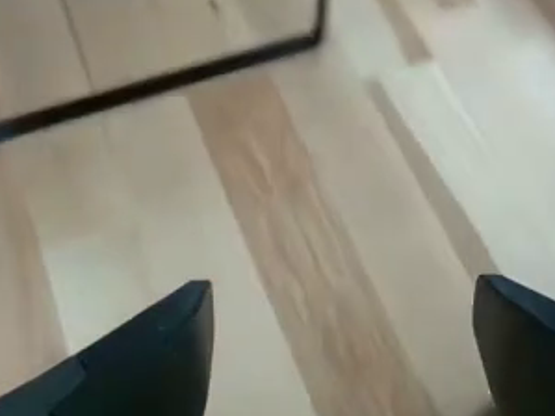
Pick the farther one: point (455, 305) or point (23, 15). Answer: point (23, 15)
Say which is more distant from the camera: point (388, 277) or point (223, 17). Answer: point (223, 17)
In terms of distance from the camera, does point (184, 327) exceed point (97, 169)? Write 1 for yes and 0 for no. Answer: 0
